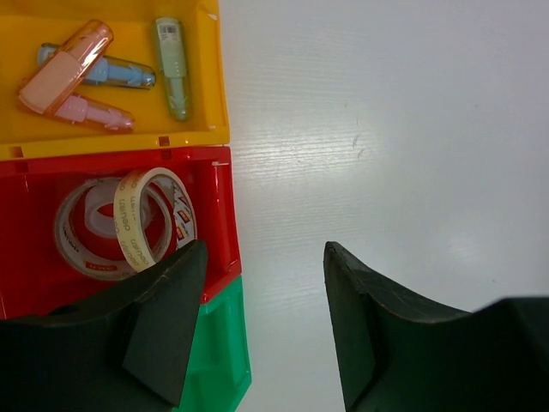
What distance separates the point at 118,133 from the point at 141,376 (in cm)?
25.0

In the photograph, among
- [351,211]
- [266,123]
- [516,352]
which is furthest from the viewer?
[351,211]

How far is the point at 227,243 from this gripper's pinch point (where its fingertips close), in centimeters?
15.4

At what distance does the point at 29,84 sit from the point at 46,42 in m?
0.046

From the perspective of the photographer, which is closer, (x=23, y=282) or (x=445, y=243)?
(x=23, y=282)

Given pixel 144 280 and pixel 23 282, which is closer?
pixel 144 280

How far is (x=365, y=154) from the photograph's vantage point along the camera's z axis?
1.226 feet

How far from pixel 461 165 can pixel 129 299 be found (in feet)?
1.446

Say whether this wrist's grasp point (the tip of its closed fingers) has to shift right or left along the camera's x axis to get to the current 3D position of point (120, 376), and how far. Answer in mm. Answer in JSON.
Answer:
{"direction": "left", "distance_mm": 27}

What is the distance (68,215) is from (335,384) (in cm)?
35.8

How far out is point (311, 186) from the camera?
0.359m

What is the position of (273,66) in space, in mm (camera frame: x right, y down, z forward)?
(-4, -140, 324)

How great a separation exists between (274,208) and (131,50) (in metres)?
0.192

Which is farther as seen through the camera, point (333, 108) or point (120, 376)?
point (333, 108)

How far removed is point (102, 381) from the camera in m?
0.065

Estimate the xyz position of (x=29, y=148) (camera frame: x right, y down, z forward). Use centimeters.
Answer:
(-15.4, -3.9, 20.6)

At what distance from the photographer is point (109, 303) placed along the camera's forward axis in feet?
0.262

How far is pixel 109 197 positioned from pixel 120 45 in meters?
0.130

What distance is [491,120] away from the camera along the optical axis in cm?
42.4

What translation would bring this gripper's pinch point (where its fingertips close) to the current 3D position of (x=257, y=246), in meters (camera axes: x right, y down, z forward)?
(-0.014, 0.021, 0.201)

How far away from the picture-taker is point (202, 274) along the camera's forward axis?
0.145 metres

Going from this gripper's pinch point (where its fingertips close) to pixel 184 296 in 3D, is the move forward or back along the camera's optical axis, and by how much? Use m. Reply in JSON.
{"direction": "back", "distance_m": 0.033}

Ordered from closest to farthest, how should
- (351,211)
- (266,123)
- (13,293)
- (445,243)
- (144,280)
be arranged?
(144,280) → (13,293) → (266,123) → (351,211) → (445,243)

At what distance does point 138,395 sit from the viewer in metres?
0.080

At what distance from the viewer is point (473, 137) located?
1.376 feet

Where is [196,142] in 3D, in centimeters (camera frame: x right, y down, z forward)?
(-5.8, -4.9, 24.5)

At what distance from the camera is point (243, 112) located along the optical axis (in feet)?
1.056
